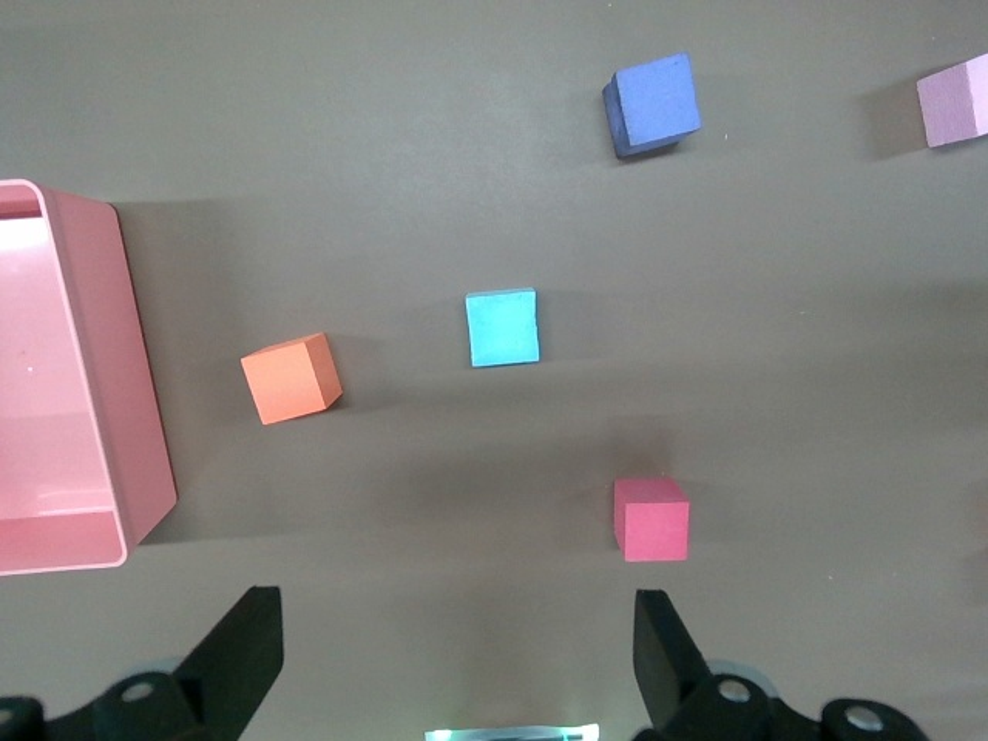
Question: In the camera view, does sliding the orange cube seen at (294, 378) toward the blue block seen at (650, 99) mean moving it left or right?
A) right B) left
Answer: A

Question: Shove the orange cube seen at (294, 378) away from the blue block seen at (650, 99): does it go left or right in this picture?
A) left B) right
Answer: A

